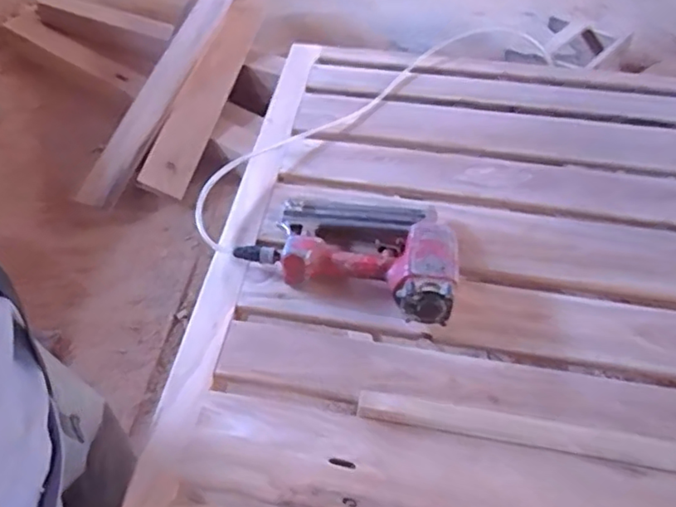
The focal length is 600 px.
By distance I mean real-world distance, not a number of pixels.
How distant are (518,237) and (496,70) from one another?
0.50m

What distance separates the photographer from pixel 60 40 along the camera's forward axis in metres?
2.29

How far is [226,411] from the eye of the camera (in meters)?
0.75

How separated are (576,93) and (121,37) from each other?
1685 mm

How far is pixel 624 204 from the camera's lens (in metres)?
1.08

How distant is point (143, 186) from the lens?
1785 mm

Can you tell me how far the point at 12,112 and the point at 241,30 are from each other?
0.97m

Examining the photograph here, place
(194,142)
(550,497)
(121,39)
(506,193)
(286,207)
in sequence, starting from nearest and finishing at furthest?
(550,497) < (286,207) < (506,193) < (194,142) < (121,39)

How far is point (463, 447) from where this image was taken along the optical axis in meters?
0.73

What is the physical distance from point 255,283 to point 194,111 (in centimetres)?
121.4

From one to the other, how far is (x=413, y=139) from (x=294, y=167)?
247 mm

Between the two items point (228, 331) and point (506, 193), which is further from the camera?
point (506, 193)

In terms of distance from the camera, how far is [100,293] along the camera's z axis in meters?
1.56

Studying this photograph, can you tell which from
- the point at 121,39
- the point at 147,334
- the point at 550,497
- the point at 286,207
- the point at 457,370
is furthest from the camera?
the point at 121,39

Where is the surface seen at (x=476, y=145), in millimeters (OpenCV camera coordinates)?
(254, -199, 1185)

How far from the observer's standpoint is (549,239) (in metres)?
1.02

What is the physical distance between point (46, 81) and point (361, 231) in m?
1.98

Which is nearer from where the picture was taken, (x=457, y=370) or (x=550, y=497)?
(x=550, y=497)

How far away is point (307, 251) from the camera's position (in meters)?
0.85

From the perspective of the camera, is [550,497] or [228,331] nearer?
[550,497]

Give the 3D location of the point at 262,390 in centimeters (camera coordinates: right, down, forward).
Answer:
(-10.0, 18.0, 77.5)

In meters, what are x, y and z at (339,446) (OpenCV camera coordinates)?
(0.001, 0.235, 0.725)

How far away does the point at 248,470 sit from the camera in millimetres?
698
